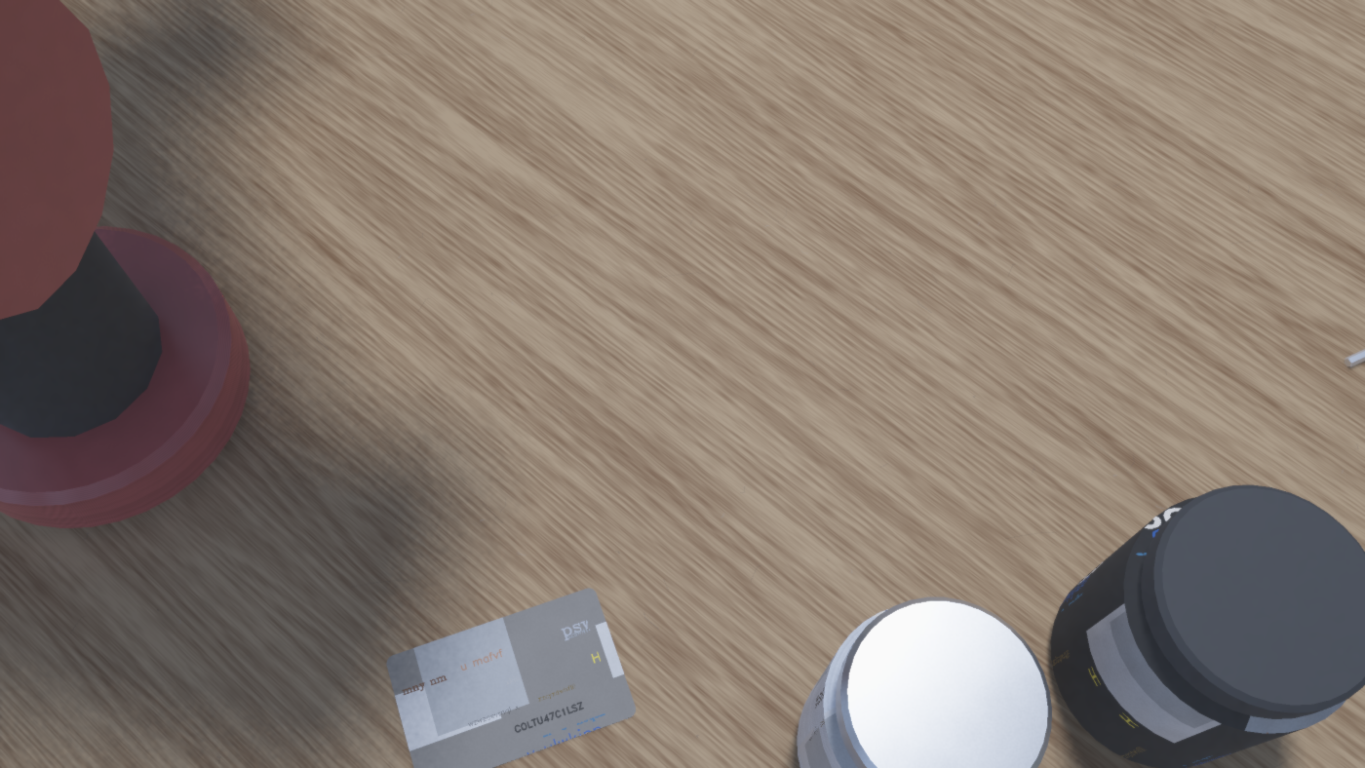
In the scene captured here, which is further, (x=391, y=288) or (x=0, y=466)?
(x=391, y=288)

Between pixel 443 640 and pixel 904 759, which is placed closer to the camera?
pixel 904 759

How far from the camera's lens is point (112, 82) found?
59.4cm

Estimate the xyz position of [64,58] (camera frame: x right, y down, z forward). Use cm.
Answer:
(-18.4, -9.7, 36.6)

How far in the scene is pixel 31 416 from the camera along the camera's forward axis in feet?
1.509

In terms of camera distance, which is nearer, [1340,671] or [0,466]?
[1340,671]

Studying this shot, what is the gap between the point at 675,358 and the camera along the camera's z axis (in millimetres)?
541

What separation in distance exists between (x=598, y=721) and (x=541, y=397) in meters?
0.140

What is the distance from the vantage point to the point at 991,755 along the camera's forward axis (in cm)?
37.6

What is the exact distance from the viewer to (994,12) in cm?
63.1

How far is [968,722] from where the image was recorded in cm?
38.0

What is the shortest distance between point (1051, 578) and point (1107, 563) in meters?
0.057

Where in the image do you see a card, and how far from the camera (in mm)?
(511, 685), 477 mm

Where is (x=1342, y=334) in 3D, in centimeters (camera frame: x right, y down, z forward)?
(29.9, -2.2, 55.7)

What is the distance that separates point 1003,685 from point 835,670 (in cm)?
5.4

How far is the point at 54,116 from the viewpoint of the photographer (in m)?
0.366

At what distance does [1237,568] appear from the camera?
396mm

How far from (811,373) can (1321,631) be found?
0.740 ft
